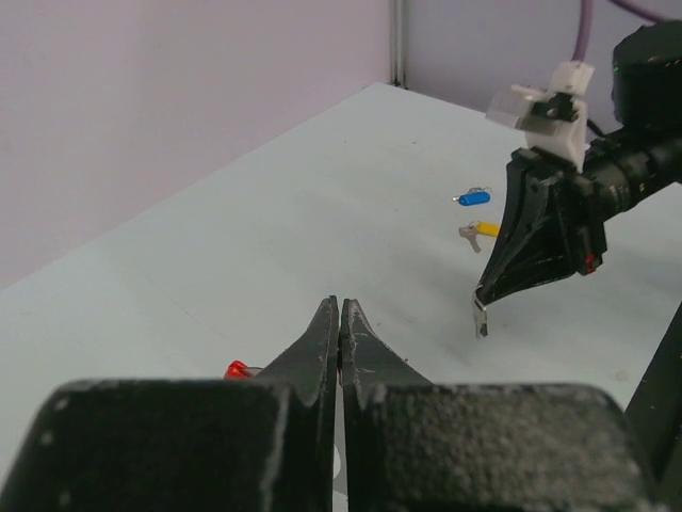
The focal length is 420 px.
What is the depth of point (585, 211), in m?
0.32
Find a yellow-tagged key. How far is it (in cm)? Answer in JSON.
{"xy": [484, 228], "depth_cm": 59.2}
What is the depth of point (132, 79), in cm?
60.4
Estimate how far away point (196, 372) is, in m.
0.48
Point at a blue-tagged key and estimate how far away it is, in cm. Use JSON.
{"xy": [476, 196], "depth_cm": 64.2}
